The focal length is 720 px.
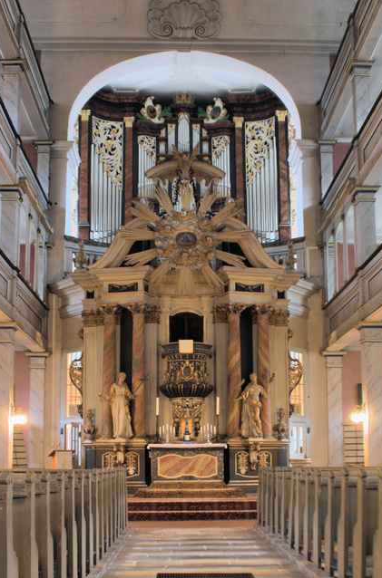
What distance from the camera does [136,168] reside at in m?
20.0

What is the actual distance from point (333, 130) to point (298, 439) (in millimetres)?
7578

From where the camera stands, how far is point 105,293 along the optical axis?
1561cm

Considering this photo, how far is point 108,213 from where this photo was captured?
19.4 metres

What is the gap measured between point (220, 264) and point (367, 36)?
5459 millimetres

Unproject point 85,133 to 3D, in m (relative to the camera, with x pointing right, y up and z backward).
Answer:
(-2.84, 4.18, -19.90)

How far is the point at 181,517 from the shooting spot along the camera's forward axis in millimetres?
12061

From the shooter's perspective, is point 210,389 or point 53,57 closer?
point 210,389

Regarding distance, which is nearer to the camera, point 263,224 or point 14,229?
point 14,229

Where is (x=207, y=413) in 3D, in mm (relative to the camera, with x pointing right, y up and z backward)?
(347, -2654, -15151)

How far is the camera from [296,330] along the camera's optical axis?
17.5 m

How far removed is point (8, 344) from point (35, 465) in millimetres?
4113

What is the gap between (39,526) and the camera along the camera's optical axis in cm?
455

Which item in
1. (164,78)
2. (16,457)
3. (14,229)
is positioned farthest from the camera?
(164,78)

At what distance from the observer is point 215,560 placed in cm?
698

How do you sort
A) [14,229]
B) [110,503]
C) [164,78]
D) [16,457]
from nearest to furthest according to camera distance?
[110,503], [14,229], [16,457], [164,78]

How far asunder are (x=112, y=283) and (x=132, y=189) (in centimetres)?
475

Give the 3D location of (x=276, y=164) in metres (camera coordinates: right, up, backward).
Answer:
(2.31, 3.35, -19.75)

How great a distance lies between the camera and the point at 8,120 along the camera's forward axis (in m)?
14.1

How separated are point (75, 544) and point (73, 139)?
15.5 metres

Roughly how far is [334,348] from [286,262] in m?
2.36

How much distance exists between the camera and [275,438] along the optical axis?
14.8 m

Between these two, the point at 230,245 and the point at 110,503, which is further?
the point at 230,245
